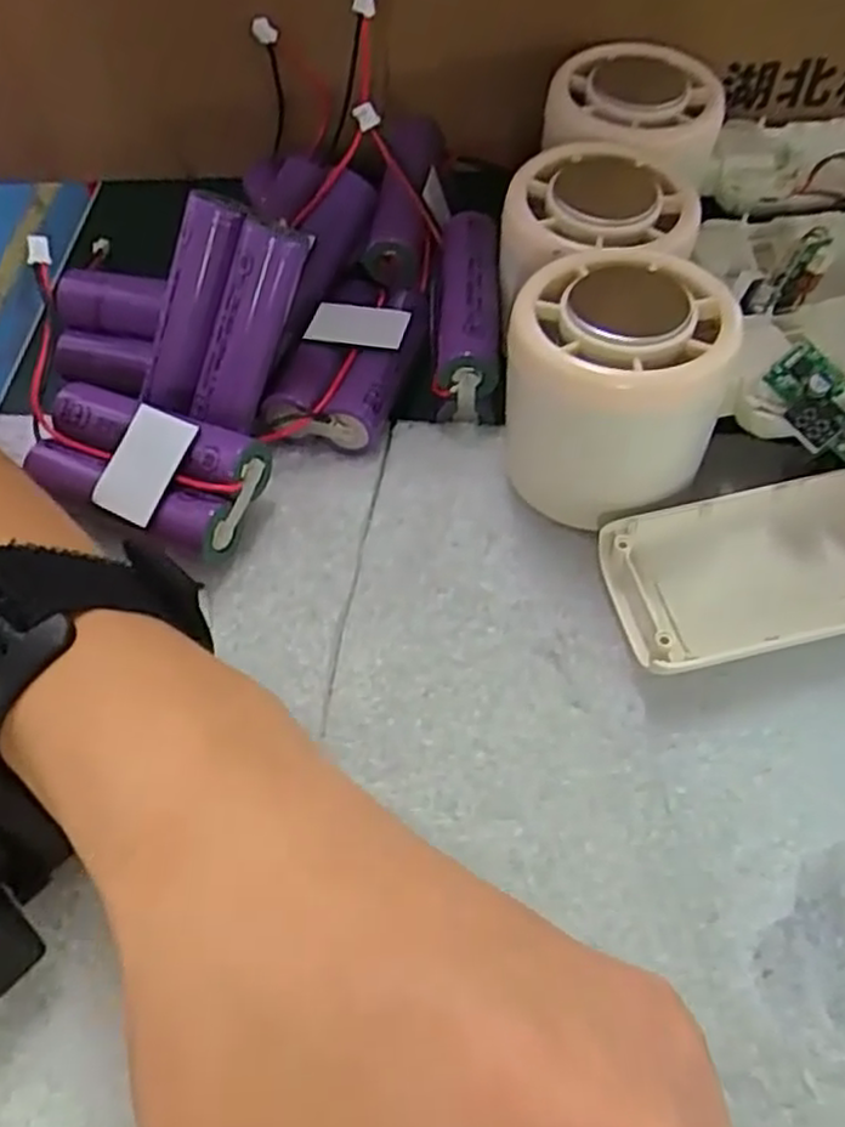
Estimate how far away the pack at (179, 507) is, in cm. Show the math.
Edges: (51, 410), (260, 495)
Actual size ≈ 6.3 cm
Size in pixels = √((260 - 51)² + (495 - 410)²) = 226 px
Focal length ≈ 860 px
Distance from the camera = focal length × actual size / size in pixels = 860 × 6.3 / 226 = 24.0 cm
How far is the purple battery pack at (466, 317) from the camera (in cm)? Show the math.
Edges: (466, 212), (466, 422)
Actual size ≈ 6.5 cm
Size in pixels = 422 - 212 = 210 px
Distance from the camera = focal length × actual size / size in pixels = 860 × 6.5 / 210 = 26.6 cm
